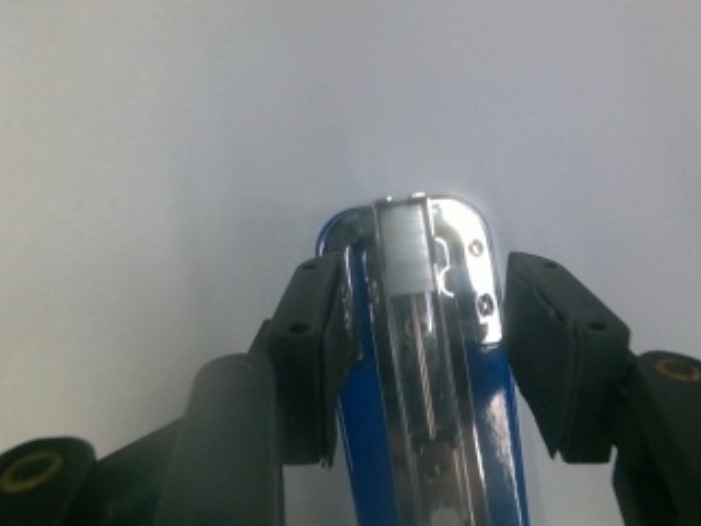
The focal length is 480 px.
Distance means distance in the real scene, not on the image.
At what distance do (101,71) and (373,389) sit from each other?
0.500 feet

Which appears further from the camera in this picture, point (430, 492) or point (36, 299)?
point (36, 299)

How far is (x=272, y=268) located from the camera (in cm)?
16.5

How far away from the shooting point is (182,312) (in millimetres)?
167

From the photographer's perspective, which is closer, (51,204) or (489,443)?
(489,443)

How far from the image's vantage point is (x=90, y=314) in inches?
6.73

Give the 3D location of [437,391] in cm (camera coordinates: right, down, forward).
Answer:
(2.3, 3.4, 12.4)

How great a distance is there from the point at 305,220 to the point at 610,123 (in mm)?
110

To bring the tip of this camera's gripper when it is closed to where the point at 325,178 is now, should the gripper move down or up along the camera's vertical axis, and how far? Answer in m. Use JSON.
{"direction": "up", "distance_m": 0.036}

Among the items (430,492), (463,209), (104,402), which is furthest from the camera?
(104,402)

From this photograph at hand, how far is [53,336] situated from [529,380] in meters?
0.160

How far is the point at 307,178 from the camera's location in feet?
0.551

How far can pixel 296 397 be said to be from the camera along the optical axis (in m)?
0.075

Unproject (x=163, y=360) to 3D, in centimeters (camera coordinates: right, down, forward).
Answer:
(-6.3, 3.3, 16.6)

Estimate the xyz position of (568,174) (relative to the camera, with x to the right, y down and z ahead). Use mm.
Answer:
(75, -30, 158)

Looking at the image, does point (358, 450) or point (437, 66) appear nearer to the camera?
point (358, 450)

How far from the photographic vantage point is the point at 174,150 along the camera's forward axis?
0.175m

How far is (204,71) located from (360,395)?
128 millimetres

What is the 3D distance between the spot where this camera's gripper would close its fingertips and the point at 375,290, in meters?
0.025

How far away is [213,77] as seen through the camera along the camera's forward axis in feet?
0.580

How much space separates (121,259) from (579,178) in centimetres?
16.1

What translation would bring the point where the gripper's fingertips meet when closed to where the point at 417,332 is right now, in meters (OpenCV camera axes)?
(0.001, 0.012, 0.015)

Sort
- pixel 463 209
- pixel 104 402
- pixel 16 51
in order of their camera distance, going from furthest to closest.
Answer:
pixel 16 51, pixel 104 402, pixel 463 209

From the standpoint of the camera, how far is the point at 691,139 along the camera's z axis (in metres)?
0.154

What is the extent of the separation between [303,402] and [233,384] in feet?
0.043

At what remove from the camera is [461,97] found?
16.5 centimetres

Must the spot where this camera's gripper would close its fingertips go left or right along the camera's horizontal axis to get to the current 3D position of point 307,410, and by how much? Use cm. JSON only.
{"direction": "left", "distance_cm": 2.3}
